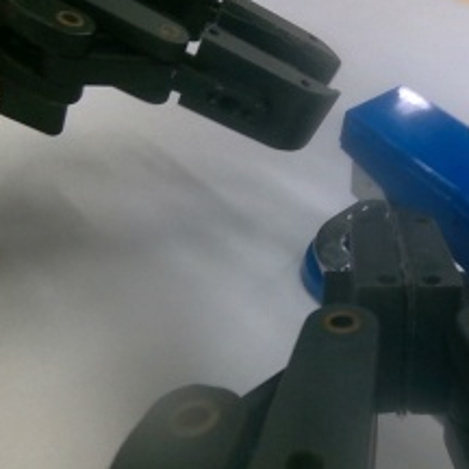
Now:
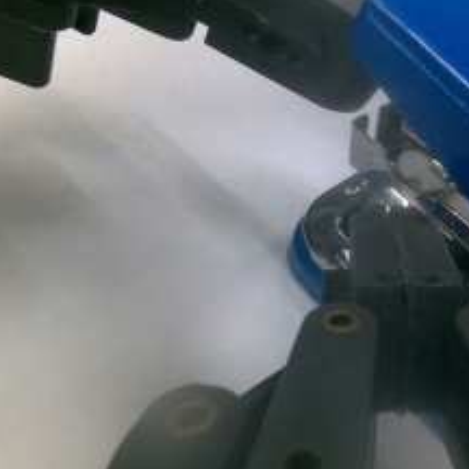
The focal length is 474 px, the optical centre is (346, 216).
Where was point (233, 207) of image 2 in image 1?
[243, 229]
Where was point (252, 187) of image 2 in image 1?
[261, 212]
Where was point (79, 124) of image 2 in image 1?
[98, 157]
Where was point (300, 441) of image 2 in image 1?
on the gripper
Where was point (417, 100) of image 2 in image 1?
moved
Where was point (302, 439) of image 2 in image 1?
on the gripper
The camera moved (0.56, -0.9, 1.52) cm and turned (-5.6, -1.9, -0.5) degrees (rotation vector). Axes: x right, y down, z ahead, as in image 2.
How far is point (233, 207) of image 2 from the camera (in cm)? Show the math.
Same point in image 1: (243, 229)
Lens distortion: small
Corrected for the turn = (243, 229) rotated by (5.6, 1.9, 0.5) degrees = (259, 182)
Shift in x = 259 − 233 = 26 px
Pixels from centre = 259 − 346 = -87 px
Depth = (focal length × move right − pixels from centre × move ahead) / shift = (474 × 0.56 − (-87) × 1.52) / 26 = (265.44 − (-132.24)) / 26 = 397.68 / 26 = 15.3 cm
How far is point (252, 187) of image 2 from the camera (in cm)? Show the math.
Same point in image 1: (261, 212)
Lens distortion: small
Corrected for the turn = (261, 212) rotated by (5.6, 1.9, 0.5) degrees = (277, 165)
Shift in x = 277 − 252 = 25 px
Pixels from centre = 277 − 346 = -69 px
Depth = (focal length × move right − pixels from centre × move ahead) / shift = (474 × 0.56 − (-69) × 1.52) / 25 = (265.44 − (-104.88)) / 25 = 370.32 / 25 = 14.8 cm
